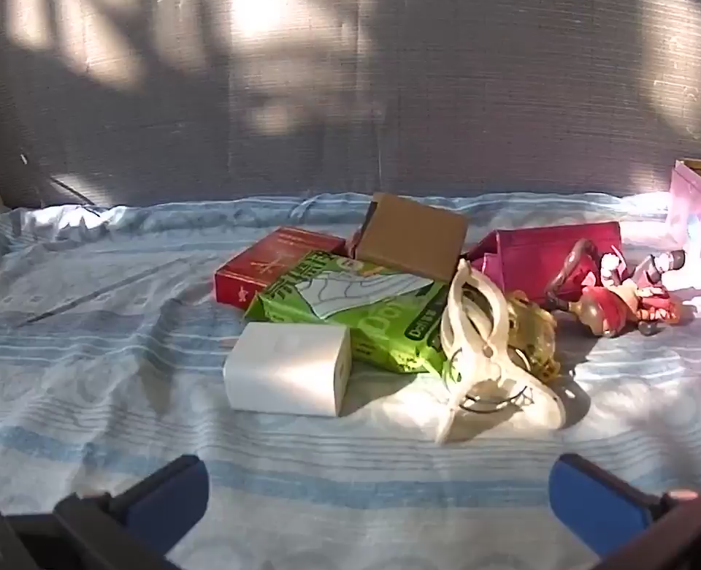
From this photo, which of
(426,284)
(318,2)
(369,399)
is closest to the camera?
(369,399)

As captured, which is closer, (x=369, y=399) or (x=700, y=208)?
(x=369, y=399)

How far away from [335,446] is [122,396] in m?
0.118

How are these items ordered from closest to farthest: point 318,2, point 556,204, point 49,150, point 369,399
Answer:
point 369,399 < point 318,2 < point 556,204 < point 49,150

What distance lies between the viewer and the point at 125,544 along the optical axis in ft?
0.240

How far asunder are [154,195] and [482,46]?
0.346 meters

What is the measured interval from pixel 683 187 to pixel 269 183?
1.272 feet

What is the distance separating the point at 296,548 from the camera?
0.606 feet

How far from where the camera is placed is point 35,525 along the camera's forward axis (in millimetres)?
78

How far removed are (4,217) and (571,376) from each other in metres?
0.569

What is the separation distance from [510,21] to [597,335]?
0.289 meters

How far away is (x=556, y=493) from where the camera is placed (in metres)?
0.122

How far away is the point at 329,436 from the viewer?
9.47 inches

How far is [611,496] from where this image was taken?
9.8cm

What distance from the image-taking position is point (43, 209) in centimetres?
53.7

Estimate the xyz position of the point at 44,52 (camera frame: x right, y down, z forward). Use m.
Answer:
(-0.312, -0.240, 0.452)

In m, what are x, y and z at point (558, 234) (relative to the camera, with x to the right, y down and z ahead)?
(0.132, -0.034, 0.328)

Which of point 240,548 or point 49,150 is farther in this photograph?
point 49,150

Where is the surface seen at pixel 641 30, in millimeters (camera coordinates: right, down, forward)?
(260, -241, 407)

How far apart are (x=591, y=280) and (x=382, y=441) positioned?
174mm

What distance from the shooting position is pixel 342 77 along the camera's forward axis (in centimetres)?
46.1

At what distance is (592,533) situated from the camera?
0.336 ft

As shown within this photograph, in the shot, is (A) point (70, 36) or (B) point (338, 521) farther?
(A) point (70, 36)
